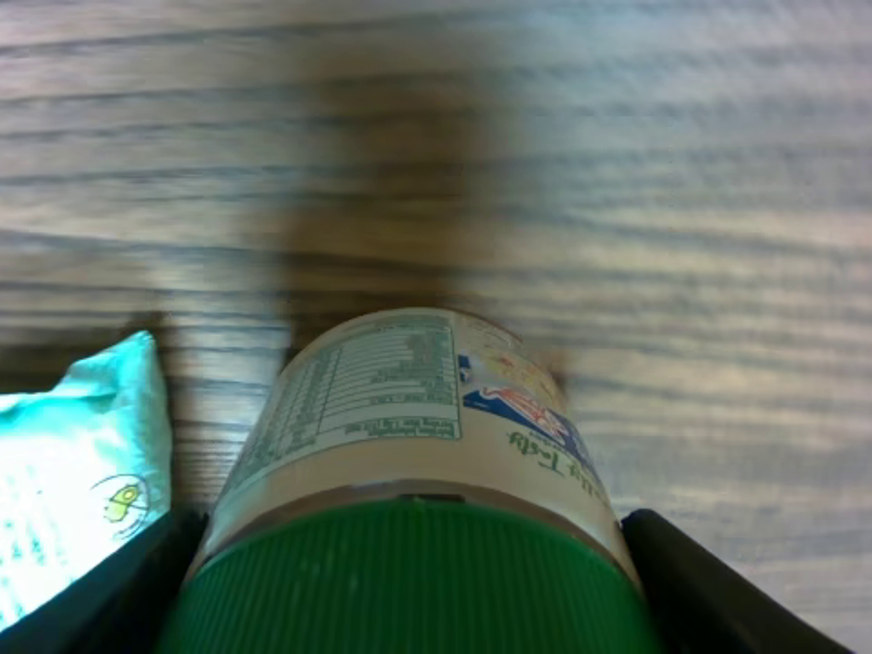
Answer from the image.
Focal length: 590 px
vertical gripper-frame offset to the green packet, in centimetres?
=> Shift 0.3 cm up to line up.
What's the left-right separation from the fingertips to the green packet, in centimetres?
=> It comes to 7.4 cm left.
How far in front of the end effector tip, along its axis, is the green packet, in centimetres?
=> Approx. 1.0 cm.
